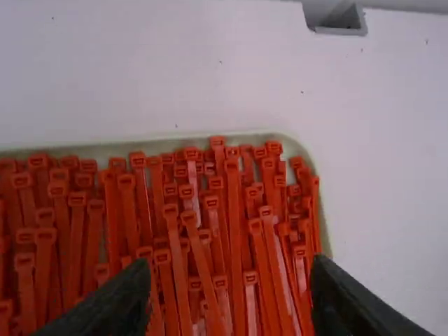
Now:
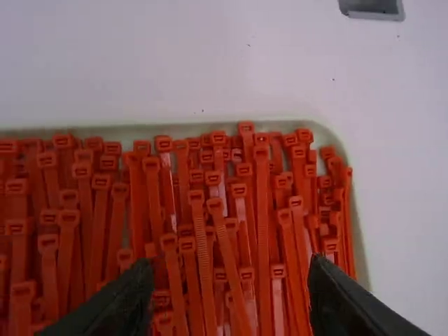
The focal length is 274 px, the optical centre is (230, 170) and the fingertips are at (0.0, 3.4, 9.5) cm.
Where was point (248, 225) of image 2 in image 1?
[221, 235]
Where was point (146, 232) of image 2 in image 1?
[123, 247]
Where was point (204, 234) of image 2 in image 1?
[178, 246]
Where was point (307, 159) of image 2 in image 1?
[277, 170]
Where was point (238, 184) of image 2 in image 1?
[210, 196]
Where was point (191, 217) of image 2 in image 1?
[166, 230]
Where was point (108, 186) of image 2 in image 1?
[84, 203]
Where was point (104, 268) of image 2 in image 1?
[82, 284]
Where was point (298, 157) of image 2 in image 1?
[268, 169]
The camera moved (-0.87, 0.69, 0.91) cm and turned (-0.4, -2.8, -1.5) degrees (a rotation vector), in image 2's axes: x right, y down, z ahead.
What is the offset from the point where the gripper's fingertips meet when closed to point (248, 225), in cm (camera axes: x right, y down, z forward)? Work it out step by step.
Match in image 1: (221, 235)
Lens distortion: small
With the camera's turn undone = (221, 235) rotated by (0.4, 2.8, 1.5) degrees = (233, 233)
Shift in x = 233 − 248 = -15 px
Pixels from centre = 233 − 230 = 3 px
Depth = (focal length × move right − pixels from centre × move ahead) / shift = (274 × (-0.87) − 3 × 0.91) / (-15) = (-238.38 − 2.73) / (-15) = -241.11 / (-15) = 16.1 cm
Right of the camera = (x − centre x) × depth / focal length = (248 − 230) × 16.1 / 274 = 1.1 cm
Down from the camera = (y − centre y) × depth / focal length = (225 − 170) × 16.1 / 274 = 3.2 cm
From the fingertips = (right, down, depth) − fingertips = (1.1, 3.2, 16.1) − (0.0, 3.4, 9.5) = (1.1, -0.2, 6.6) cm
Between the fingers? no
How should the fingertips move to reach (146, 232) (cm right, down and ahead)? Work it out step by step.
Match in image 1: (123, 247)
Lens distortion: small
With the camera's turn undone = (123, 247) rotated by (0.4, 2.8, 1.5) degrees = (136, 241)
Shift in x = 136 − 146 = -10 px
Pixels from centre = 136 − 230 = -94 px
Depth = (focal length × move right − pixels from centre × move ahead) / shift = (274 × (-0.87) − (-94) × 0.91) / (-10) = (-238.38 − (-85.54)) / (-10) = -152.84 / (-10) = 15.3 cm
Right of the camera = (x − centre x) × depth / focal length = (146 − 230) × 15.3 / 274 = -4.7 cm
Down from the camera = (y − centre y) × depth / focal length = (232 − 170) × 15.3 / 274 = 3.5 cm
From the fingertips = (right, down, depth) − fingertips = (-4.7, 3.5, 15.3) − (0.0, 3.4, 9.5) = (-4.7, 0.1, 5.8) cm
Between the fingers? no
